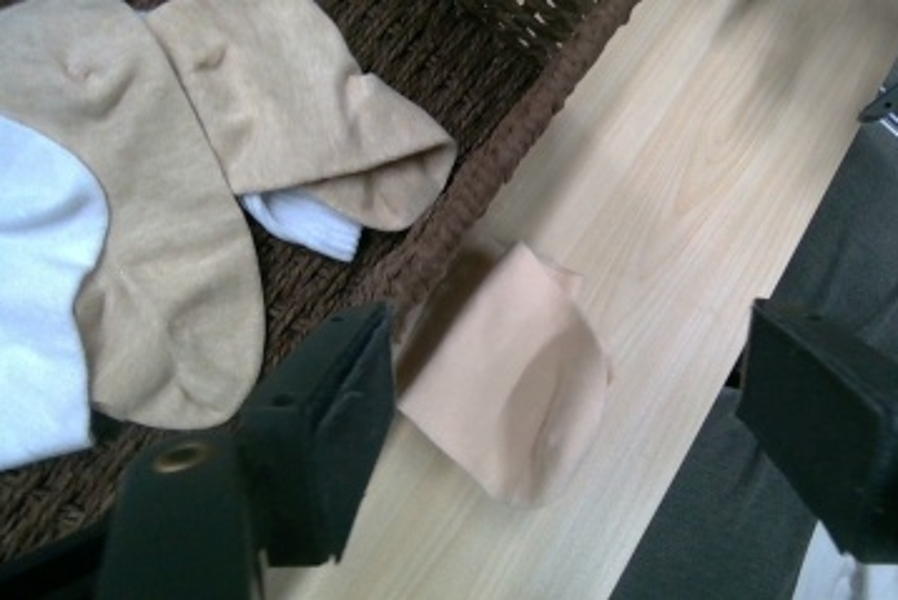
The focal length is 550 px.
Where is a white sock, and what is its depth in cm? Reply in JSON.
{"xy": [33, 312], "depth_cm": 18.6}
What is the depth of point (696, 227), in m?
0.292
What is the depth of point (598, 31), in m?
0.151
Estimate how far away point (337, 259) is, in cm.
23.0
